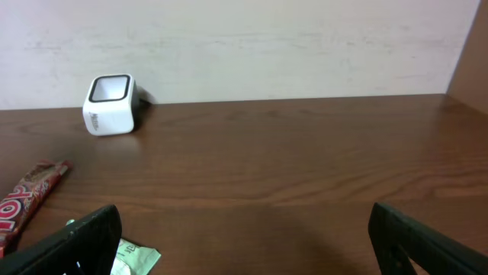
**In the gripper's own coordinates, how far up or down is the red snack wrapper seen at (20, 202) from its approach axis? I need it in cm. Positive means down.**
12.9

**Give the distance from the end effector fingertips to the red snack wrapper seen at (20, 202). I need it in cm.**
34.7

